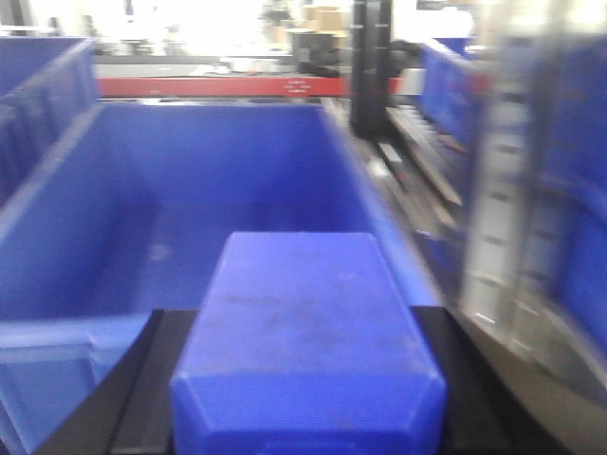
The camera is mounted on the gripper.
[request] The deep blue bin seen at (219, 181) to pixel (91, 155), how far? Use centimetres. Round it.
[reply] Roughly 20cm.
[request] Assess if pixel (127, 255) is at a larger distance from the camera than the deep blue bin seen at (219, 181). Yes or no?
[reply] no
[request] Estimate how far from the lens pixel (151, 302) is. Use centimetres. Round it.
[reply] Estimated at 57cm.
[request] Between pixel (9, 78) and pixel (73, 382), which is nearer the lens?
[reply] Pretty sure it's pixel (73, 382).
